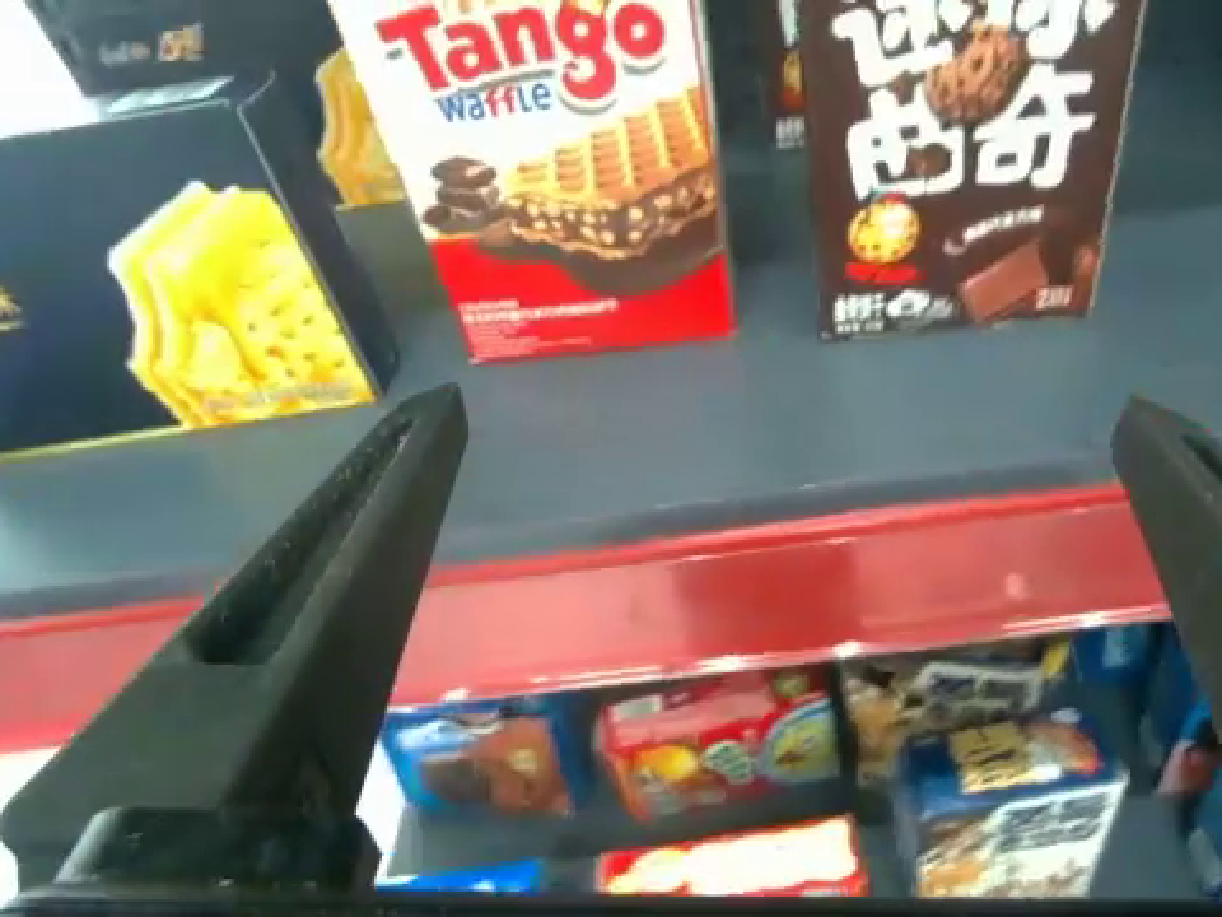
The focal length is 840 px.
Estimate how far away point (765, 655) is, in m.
0.239
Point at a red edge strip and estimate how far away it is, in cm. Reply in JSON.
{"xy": [930, 574], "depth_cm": 23.1}
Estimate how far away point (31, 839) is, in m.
0.061
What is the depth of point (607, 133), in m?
0.248
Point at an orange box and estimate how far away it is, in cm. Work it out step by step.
Location: (714, 739)
Edge pixels: (607, 762), (834, 717)
Span in pixels = sqrt((834 - 607)^2 + (762 - 717)^2) = 231 px
Physical span: about 15.8 cm
Distance = focal length * physical span / span in pixels = 840 * 15.8 / 231 = 57.5 cm
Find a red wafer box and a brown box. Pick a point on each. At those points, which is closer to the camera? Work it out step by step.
Red wafer box: pixel (793, 862), depth: about 50.3 cm
Brown box: pixel (968, 92), depth: about 23.3 cm
Compare the depths: 23.3 < 50.3
Closer: brown box
